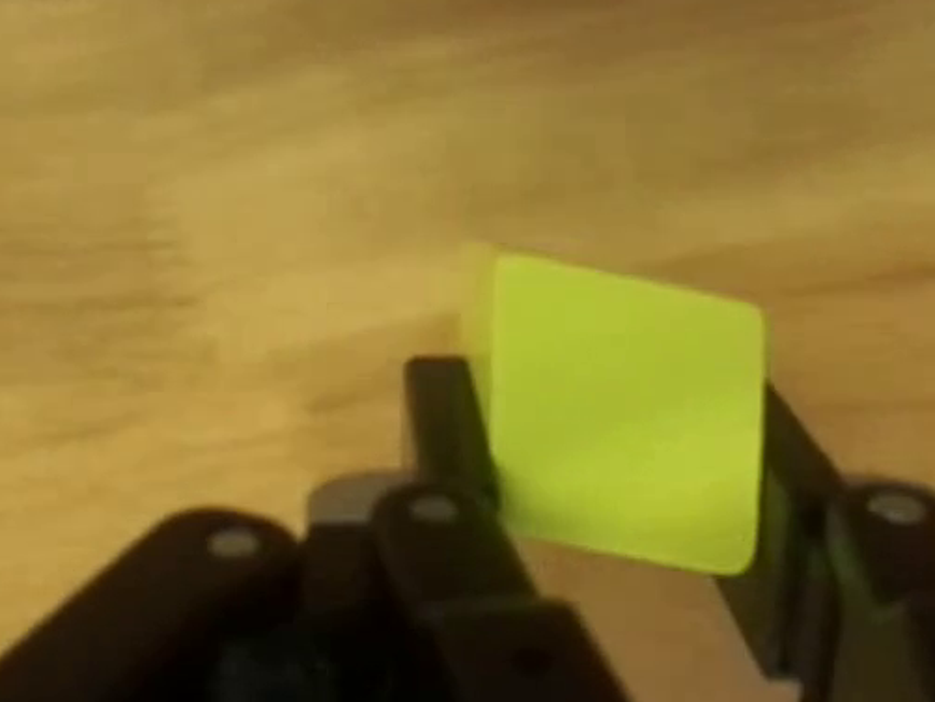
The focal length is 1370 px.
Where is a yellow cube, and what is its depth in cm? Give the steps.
Pixel: (624, 415)
Opposite edges: (475, 386), (764, 445)
Size in pixels = √((764 - 475)² + (445 - 386)²) = 295 px
Physical size ≈ 3.1 cm
Distance = focal length · physical size / size in pixels = 1370 · 3.1 / 295 = 14.4 cm
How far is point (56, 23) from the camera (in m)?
0.209
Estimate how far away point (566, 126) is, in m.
0.197
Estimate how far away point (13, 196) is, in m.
0.214
